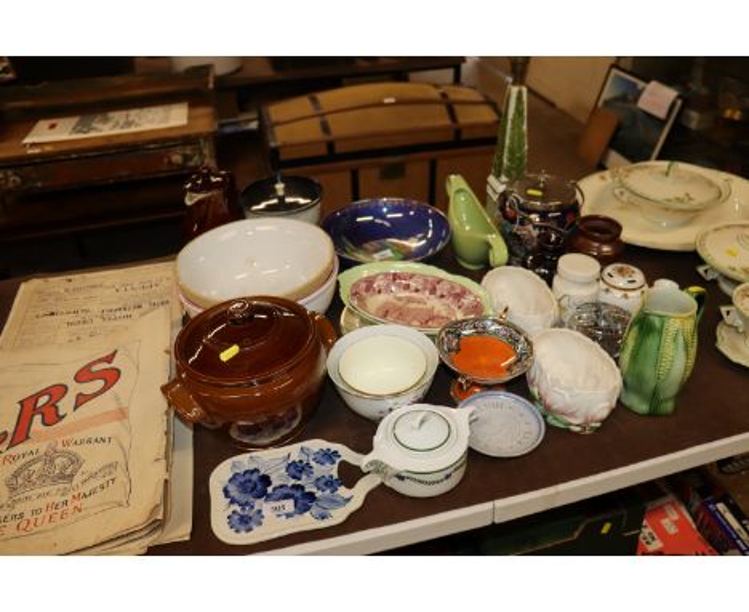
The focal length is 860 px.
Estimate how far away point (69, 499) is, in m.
1.171
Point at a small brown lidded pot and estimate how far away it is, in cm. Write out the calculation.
Pixel: (252, 369)
Edge pixels: (168, 399), (335, 338)
Span in the image = √((335 − 168)² + (399 − 338)²) = 178 px
Actual span ≈ 24.8 cm
Depth = focal length × actual span / span in the image = 860 × 24.8 / 178 = 119.8 cm
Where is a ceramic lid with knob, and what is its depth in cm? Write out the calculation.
Pixel: (245, 340)
Edge pixels: (175, 354), (314, 327)
Span in the image = √((314 − 175)² + (354 − 327)²) = 142 px
Actual span ≈ 20.1 cm
Depth = focal length × actual span / span in the image = 860 × 20.1 / 142 = 121.7 cm
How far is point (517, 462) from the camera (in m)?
1.218
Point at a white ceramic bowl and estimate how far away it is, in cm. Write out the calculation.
Pixel: (306, 301)
Edge pixels: (184, 308), (335, 292)
Span in the image = √((335 − 184)² + (308 − 292)²) = 152 px
Actual span ≈ 24.3 cm
Depth = focal length × actual span / span in the image = 860 × 24.3 / 152 = 137.5 cm
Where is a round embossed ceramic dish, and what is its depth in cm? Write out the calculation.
Pixel: (653, 231)
Edge pixels: (583, 210), (748, 213)
Span in the image = √((748 − 583)² + (213 − 210)²) = 165 px
Actual span ≈ 32.5 cm
Depth = focal length × actual span / span in the image = 860 × 32.5 / 165 = 169.4 cm
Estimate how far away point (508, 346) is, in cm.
132.0
